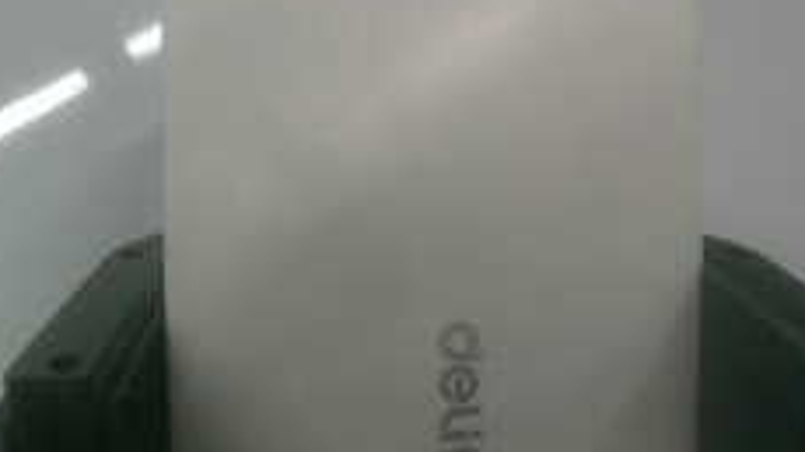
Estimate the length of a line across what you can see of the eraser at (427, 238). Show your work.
Physical span ≈ 6.2 cm
Opposite edges: (166, 238), (701, 238)
Span in the image = 701 − 166 = 535 px
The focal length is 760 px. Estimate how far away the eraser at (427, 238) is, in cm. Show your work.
Depth = focal length × physical span ÷ span in the image = 760 × 6.2 ÷ 535 = 8.8 cm
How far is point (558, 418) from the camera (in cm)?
8.5
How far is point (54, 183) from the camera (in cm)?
13.6
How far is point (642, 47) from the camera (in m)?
0.09
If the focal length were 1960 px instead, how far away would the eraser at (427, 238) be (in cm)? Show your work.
Depth = focal length × physical span ÷ span in the image = 1960 × 6.2 ÷ 535 = 22.7 cm
